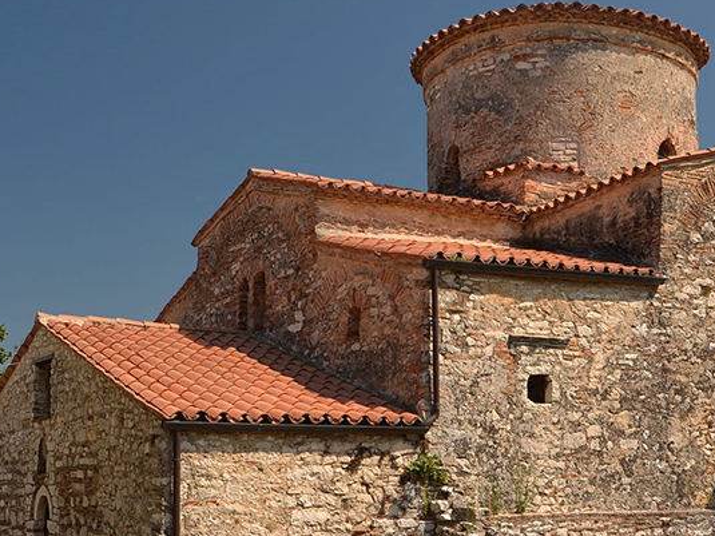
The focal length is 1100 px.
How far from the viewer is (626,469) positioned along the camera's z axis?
47.4ft

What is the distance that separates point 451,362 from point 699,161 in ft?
16.5

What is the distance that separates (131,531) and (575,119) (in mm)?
10168

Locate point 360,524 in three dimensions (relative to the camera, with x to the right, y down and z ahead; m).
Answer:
(0.03, 3.05, 13.01)

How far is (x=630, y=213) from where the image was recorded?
15898 mm

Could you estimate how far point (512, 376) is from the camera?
14041 millimetres

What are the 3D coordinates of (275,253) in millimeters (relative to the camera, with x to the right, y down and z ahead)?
(-1248, -225, 16914)

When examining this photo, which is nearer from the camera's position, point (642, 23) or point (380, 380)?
point (380, 380)

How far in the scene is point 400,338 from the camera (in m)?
14.1

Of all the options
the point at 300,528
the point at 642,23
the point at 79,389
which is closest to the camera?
the point at 300,528

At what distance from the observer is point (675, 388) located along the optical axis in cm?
1502

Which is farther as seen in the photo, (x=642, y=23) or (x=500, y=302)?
(x=642, y=23)

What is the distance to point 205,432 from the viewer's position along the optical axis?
40.7ft

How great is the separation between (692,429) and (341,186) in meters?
6.04

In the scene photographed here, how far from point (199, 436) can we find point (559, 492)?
4.75m

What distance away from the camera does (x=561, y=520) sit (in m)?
13.3

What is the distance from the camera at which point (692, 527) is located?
557 inches

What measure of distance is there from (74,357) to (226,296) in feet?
11.1

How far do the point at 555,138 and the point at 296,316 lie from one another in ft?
18.8

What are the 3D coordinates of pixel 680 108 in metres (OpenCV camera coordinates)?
(5.77, -2.84, 19.52)

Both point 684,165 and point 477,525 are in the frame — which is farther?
point 684,165

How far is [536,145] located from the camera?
61.5 feet

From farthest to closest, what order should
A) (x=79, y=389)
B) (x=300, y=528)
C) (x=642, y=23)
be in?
(x=642, y=23) > (x=79, y=389) > (x=300, y=528)
